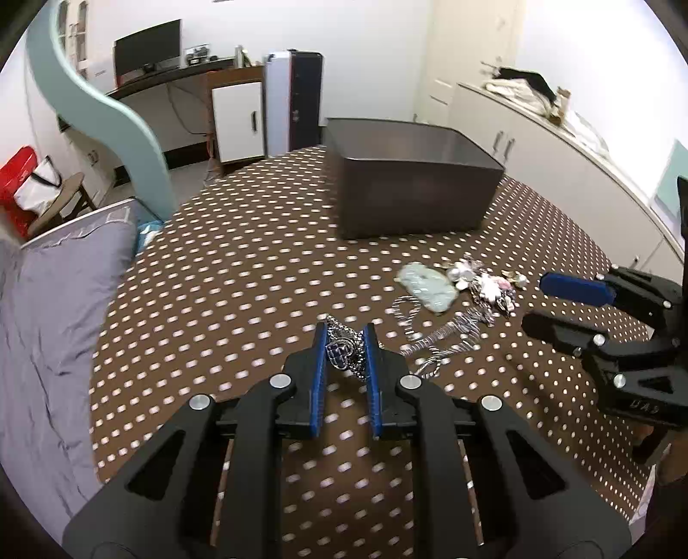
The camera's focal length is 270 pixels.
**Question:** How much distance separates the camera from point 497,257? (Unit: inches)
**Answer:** That's 8.2 in.

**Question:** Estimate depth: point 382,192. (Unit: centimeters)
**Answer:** It's about 17.5 cm away.

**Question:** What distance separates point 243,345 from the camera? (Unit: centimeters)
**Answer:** Somewhere near 13.5 cm.

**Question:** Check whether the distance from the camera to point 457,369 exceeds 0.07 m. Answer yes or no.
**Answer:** yes

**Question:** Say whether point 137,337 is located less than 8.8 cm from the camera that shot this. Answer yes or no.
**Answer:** no

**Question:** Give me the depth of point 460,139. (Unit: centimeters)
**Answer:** Estimated at 23.6 cm.

